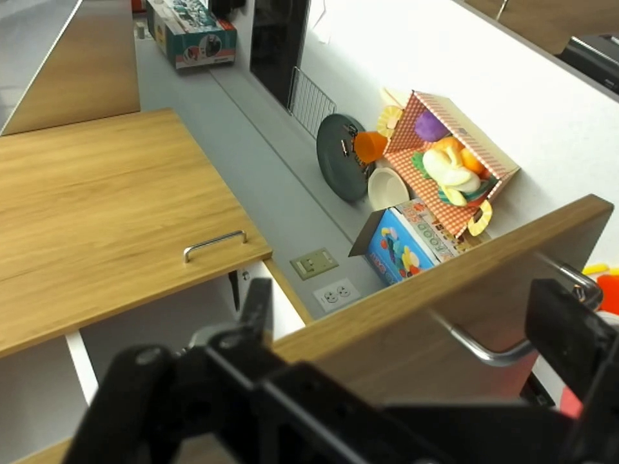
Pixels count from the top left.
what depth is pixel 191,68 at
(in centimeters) 179 centimeters
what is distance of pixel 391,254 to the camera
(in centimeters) 108 centimeters
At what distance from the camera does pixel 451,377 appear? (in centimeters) 31 centimeters
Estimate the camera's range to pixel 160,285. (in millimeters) 698 millimeters
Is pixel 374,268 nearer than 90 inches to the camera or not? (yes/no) yes
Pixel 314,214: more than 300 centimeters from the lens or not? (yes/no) no
